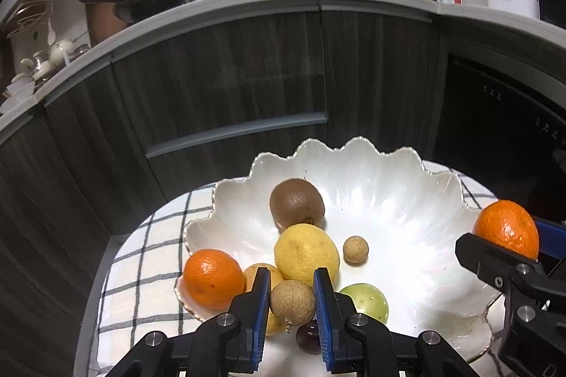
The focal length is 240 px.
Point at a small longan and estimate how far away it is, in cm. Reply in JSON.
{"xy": [355, 249], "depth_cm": 22.0}
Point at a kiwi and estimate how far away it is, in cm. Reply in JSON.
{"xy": [297, 203], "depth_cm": 23.7}
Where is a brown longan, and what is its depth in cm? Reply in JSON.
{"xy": [292, 301], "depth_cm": 10.2}
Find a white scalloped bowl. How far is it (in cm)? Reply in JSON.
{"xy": [412, 198], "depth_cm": 25.3}
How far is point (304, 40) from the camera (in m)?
0.510
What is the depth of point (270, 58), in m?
0.539
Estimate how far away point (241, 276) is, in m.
0.170
